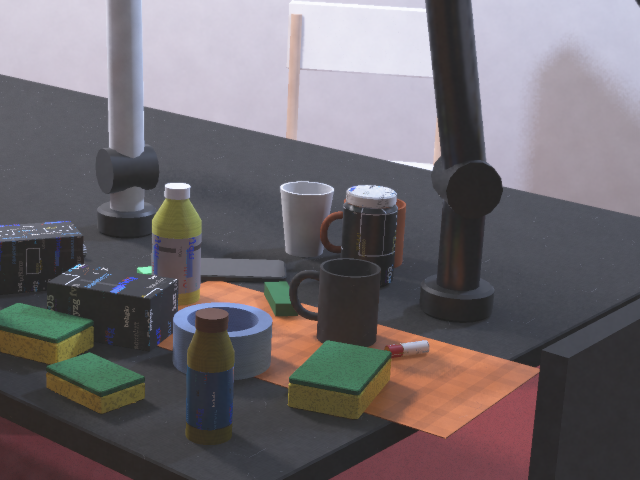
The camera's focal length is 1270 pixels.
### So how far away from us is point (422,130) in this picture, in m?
4.42

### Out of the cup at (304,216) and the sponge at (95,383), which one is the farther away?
cup

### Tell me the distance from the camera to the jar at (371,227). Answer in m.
1.59

